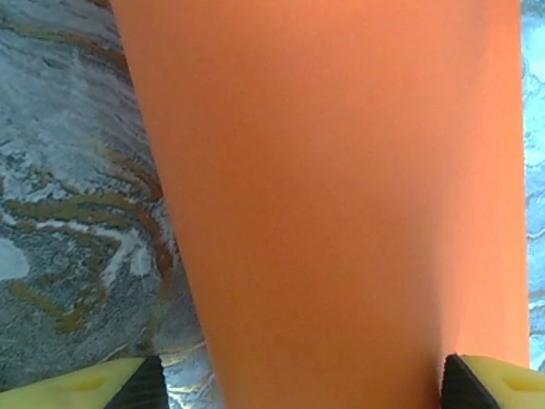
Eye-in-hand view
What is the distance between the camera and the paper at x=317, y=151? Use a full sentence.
The paper at x=317, y=151 sits 7.8 cm from the camera.
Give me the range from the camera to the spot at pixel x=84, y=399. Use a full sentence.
As far as I can tell, the spot at pixel x=84, y=399 is 7.5 cm from the camera.
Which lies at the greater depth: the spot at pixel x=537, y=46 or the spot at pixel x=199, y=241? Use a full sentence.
Comparing the spot at pixel x=537, y=46 with the spot at pixel x=199, y=241, the object at greater depth is the spot at pixel x=537, y=46.
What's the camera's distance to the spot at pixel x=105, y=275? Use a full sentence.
The estimated depth of the spot at pixel x=105, y=275 from the camera is 8.8 cm.
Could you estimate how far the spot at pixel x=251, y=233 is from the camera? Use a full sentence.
The distance from the camera to the spot at pixel x=251, y=233 is 8.3 cm.
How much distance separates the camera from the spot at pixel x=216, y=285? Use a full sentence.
The camera depth at the spot at pixel x=216, y=285 is 8.9 cm.
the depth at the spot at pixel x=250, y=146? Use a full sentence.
As far as I can tell, the spot at pixel x=250, y=146 is 7.6 cm from the camera.
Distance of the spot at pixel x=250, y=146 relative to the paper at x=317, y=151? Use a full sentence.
Between the paper at x=317, y=151 and the spot at pixel x=250, y=146, the distance is 1.0 cm.
